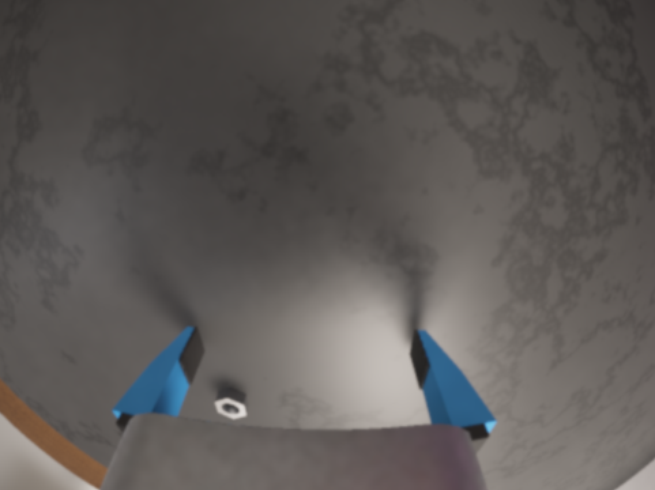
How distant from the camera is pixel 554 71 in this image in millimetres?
86

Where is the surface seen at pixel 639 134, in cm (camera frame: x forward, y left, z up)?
(9.1, -15.5, 5.7)

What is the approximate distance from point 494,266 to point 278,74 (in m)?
0.113

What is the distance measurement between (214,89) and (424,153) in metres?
0.076

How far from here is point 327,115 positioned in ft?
0.319

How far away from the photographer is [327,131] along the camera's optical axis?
3.91 inches

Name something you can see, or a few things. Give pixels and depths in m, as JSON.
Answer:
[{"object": "nut", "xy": [233, 398], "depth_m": 0.143}]

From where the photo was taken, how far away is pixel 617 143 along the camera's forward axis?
0.311 feet

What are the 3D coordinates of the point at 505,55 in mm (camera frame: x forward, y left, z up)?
(86, -65, 70)

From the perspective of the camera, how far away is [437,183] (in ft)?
0.348

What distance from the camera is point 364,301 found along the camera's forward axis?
0.126 metres

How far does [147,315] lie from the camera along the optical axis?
5.13 inches

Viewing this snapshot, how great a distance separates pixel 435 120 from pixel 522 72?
43mm

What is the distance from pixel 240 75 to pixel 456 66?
74 millimetres

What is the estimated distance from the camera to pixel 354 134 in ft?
0.327
